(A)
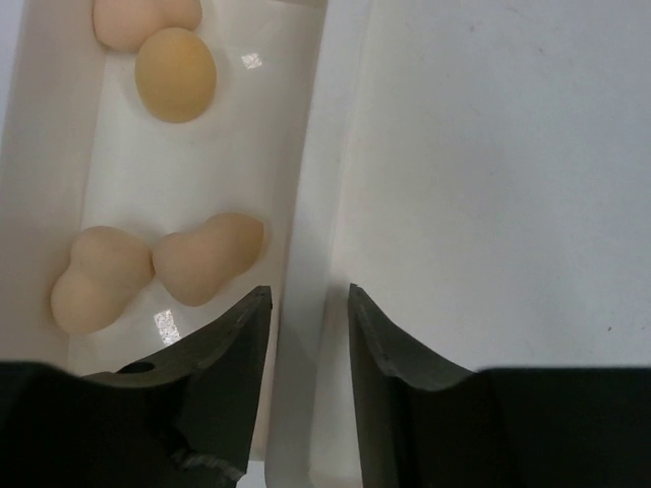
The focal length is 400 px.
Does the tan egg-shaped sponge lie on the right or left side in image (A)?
left
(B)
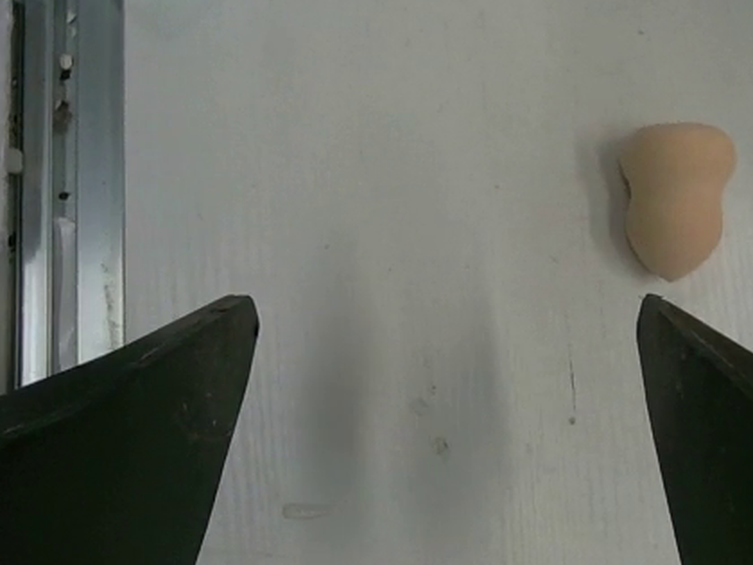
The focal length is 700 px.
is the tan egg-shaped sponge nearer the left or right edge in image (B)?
right
